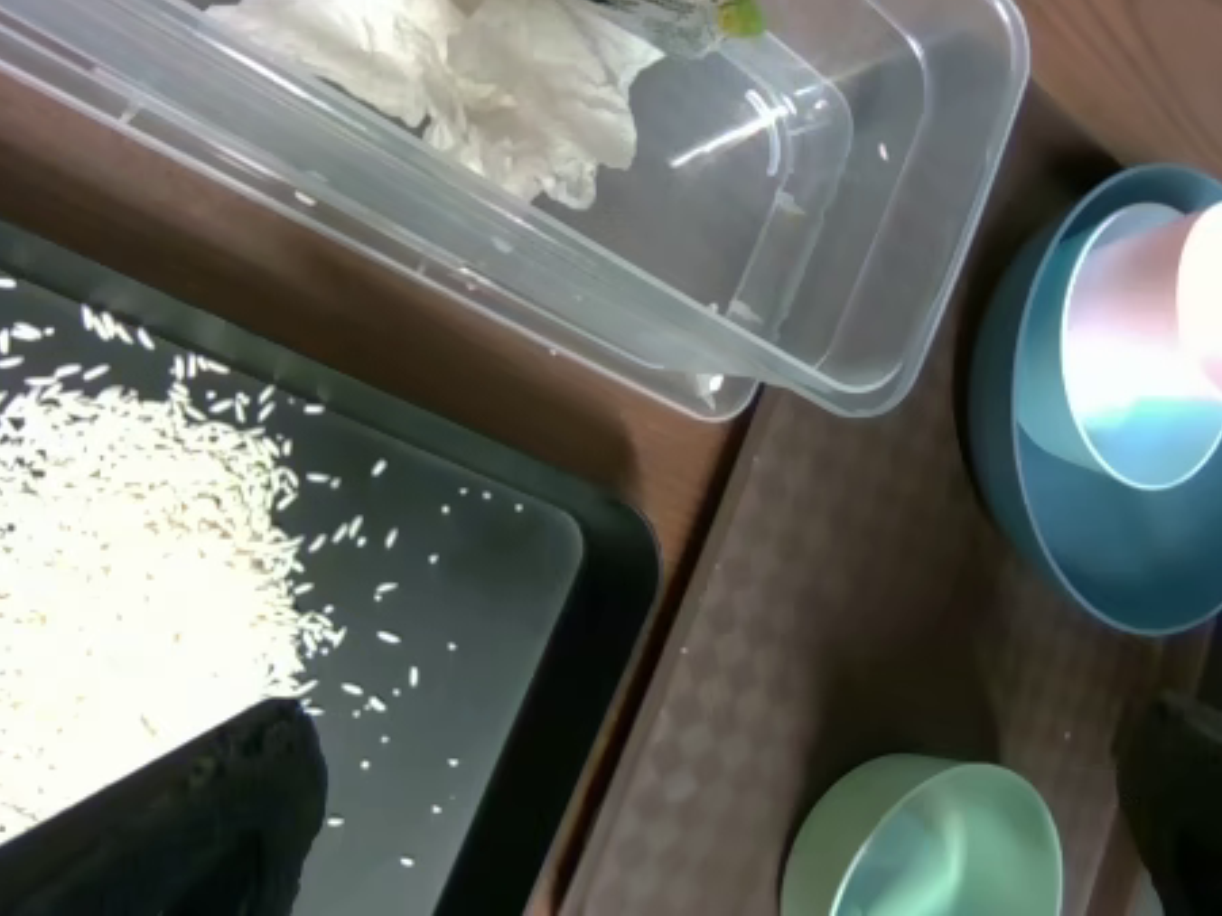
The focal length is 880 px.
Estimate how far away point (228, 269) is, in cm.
24.7
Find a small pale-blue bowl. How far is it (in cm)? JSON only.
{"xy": [1150, 551], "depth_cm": 41.3}
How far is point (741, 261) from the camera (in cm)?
32.3
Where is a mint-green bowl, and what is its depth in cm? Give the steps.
Location: (928, 836)
Edge pixels: (797, 834), (1055, 834)
Apparent size = 1055 − 797 = 258 px
Actual size ≈ 10.4 cm
Distance from the camera = focal length × actual size ÷ apparent size = 880 × 10.4 ÷ 258 = 35.5 cm
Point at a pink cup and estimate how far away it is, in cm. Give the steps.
Location: (1185, 323)
Edge pixels: (1174, 224), (1186, 397)
Apparent size = √((1186 − 1174)² + (397 − 224)²) = 173 px
Actual size ≈ 6.3 cm
Distance from the camera = focal length × actual size ÷ apparent size = 880 × 6.3 ÷ 173 = 32.0 cm
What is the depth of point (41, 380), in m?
0.23
